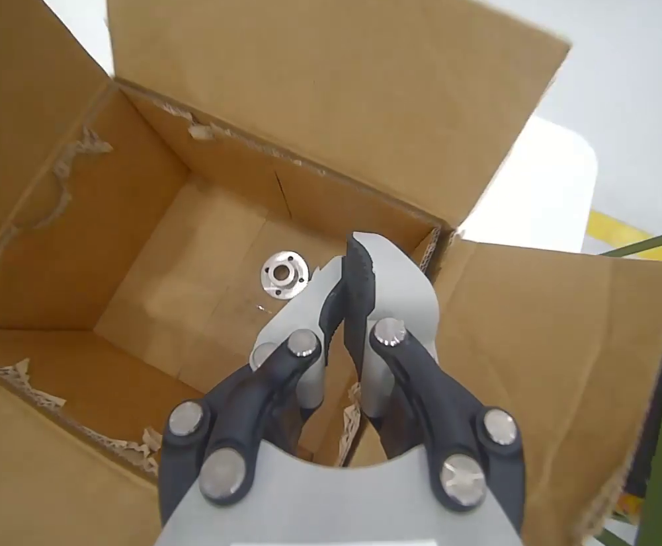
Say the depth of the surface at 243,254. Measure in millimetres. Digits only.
388
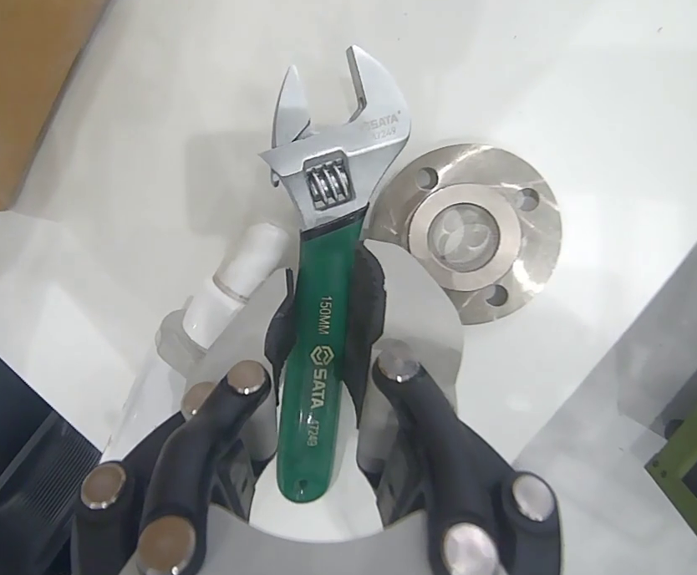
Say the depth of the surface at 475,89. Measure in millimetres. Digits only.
125
